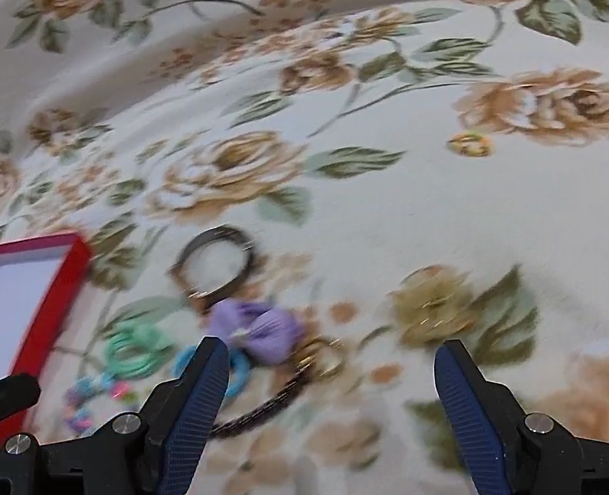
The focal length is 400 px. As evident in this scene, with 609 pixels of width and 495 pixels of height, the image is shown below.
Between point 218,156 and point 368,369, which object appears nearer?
point 368,369

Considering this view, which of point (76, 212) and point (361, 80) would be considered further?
point (76, 212)

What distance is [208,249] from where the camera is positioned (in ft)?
0.94

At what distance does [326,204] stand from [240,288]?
0.266 ft

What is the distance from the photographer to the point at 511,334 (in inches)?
6.53

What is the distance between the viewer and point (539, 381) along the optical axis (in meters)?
0.14

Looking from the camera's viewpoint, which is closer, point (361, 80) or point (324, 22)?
point (361, 80)

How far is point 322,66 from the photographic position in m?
0.41

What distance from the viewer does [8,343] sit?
11.92 inches

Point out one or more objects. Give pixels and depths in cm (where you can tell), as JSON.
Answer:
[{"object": "small gold ring", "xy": [334, 359]}, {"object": "purple bow", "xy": [256, 321], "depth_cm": 20.2}]

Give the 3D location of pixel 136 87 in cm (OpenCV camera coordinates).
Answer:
(-25.3, -23.6, 52.5)

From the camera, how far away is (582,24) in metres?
0.32

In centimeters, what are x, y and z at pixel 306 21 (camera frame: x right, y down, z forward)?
(-0.1, -29.8, 47.0)

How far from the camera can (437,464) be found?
13.9cm

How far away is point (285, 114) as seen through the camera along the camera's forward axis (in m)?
0.38

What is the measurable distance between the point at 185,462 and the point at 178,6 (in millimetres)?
561

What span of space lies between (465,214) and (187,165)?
26.6cm

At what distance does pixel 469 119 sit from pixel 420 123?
1.55 inches
